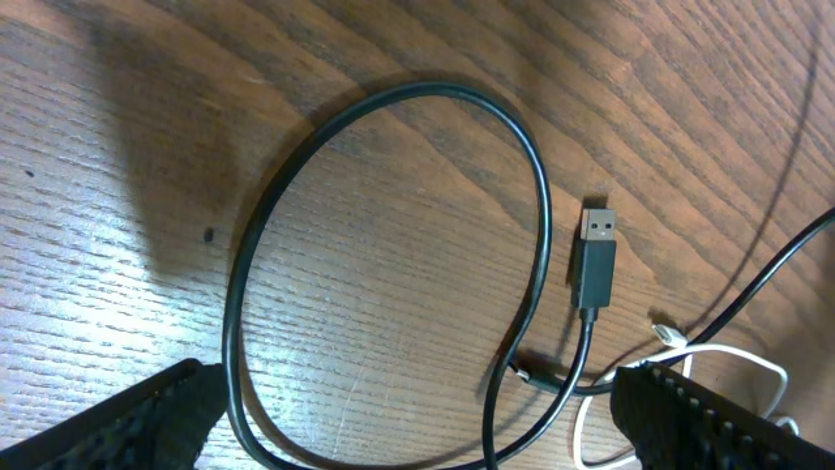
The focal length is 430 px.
Along the approach axis only, how far from the fingertips to the black USB plug at [592, 269] (cm)? Round it.
Roughly 7 cm.

Estimate the left/right move needed to align the gripper with the black USB plug at [592, 269]. Answer in cm. Round it.
7 cm right.

